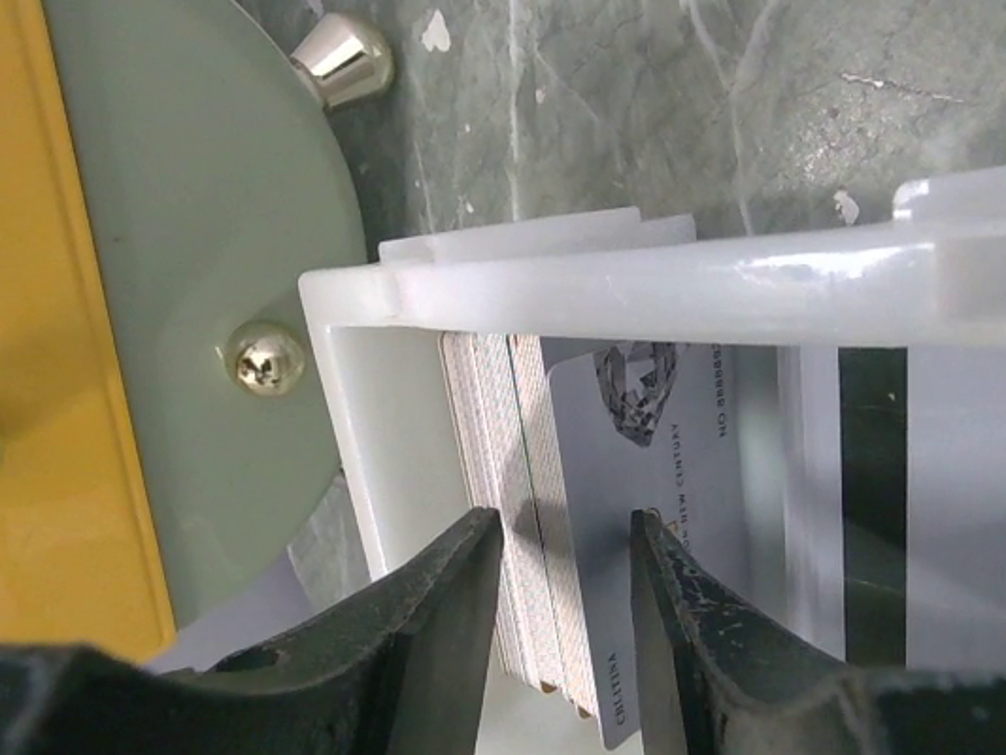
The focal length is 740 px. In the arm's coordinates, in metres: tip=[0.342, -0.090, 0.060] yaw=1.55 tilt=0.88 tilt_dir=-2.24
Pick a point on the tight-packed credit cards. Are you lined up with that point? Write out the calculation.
Tight-packed credit cards: pixel (625, 402)
Spot straight below the gripper: (601, 528)
Offset right in the image: about 0.006 m
Offset up in the image: about 0.028 m
Image right, in the arm's axes = (cos(yaw), sin(yaw)) = (cos(1.55), sin(1.55)) = (0.021, 1.000)
Image up, in the arm's axes = (-sin(yaw), cos(yaw)) = (-1.000, 0.021)
Move = offset right * image right + offset up * image up = 0.006 * (0.021, 1.000) + 0.028 * (-1.000, 0.021) = (-0.028, 0.007) m
Target = tip + move = (0.342, -0.090) + (-0.028, 0.007) = (0.314, -0.083) m
Distance to move = sqrt((-0.028)^2 + 0.007^2) = 0.029 m
Lined up (within 0.02 m)? 0.029 >= 0.02, so no
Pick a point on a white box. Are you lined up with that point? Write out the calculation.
White box: pixel (748, 282)
Spot straight below the gripper: (601, 528)
Offset right in the image: about 0.048 m
Offset up in the image: about 0.059 m
Image right, in the arm's axes = (cos(yaw), sin(yaw)) = (cos(1.55), sin(1.55)) = (0.021, 1.000)
Image up, in the arm's axes = (-sin(yaw), cos(yaw)) = (-1.000, 0.021)
Move = offset right * image right + offset up * image up = 0.048 * (0.021, 1.000) + 0.059 * (-1.000, 0.021) = (-0.058, 0.049) m
Target = tip + move = (0.342, -0.090) + (-0.058, 0.049) = (0.284, -0.041) m
Distance to move = sqrt((-0.058)^2 + 0.049^2) = 0.076 m
Lined up (within 0.02 m)? 0.076 >= 0.02, so no
